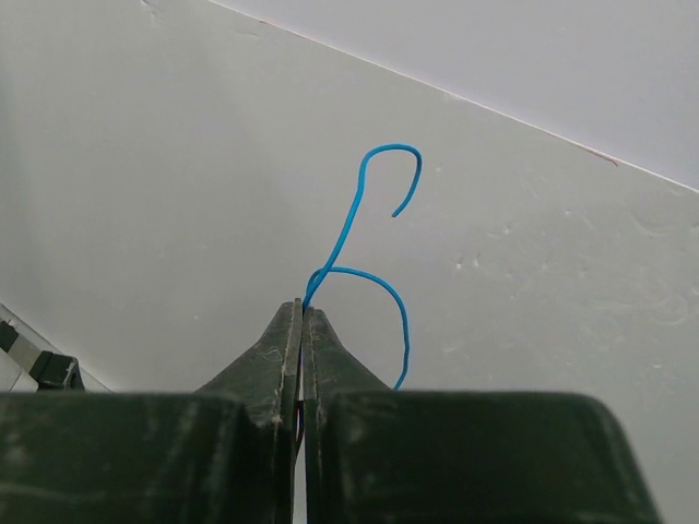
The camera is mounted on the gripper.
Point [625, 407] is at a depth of 389mm.
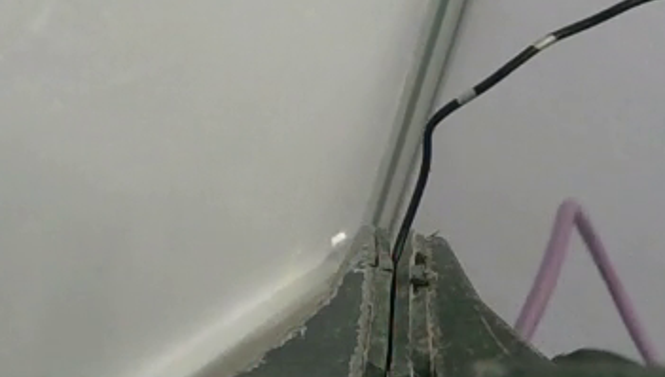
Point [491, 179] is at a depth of 850mm.
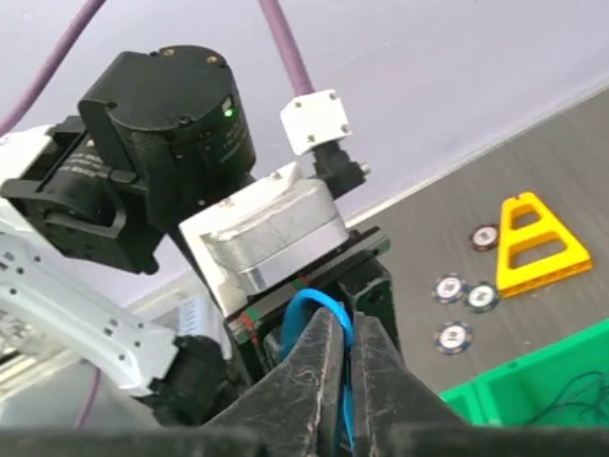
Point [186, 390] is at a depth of 610mm.
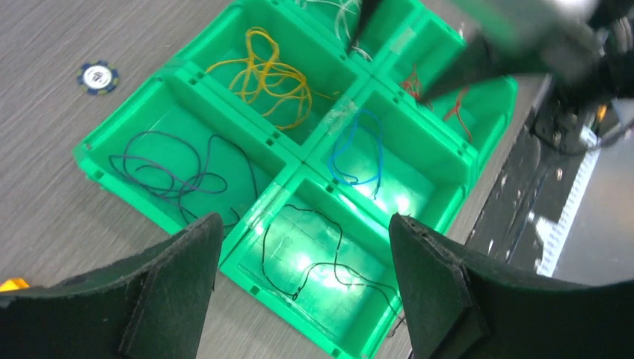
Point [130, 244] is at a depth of 328mm.
